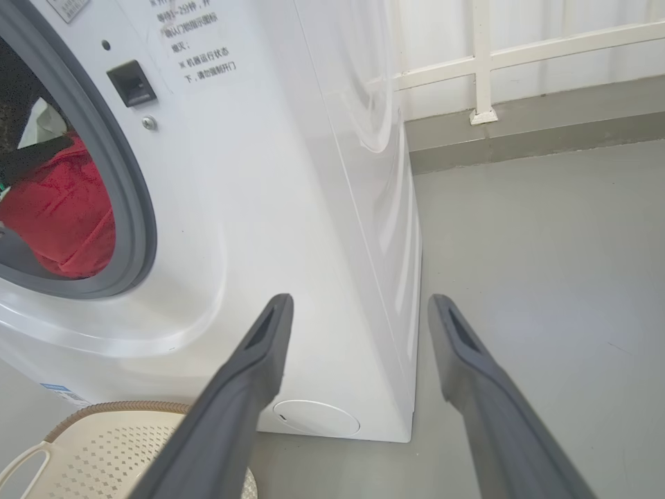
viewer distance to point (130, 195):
24.2 centimeters
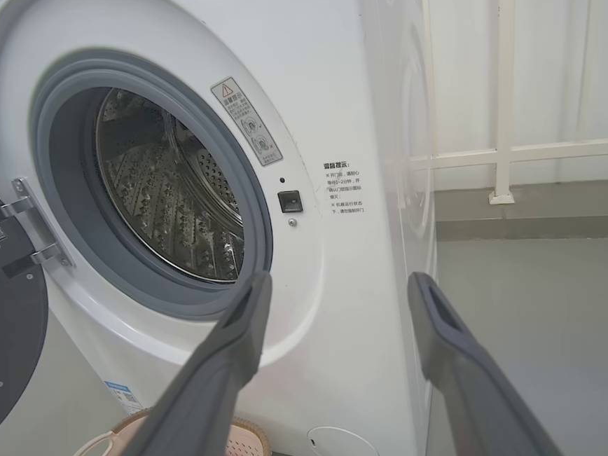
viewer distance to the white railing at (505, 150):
92.0 centimeters
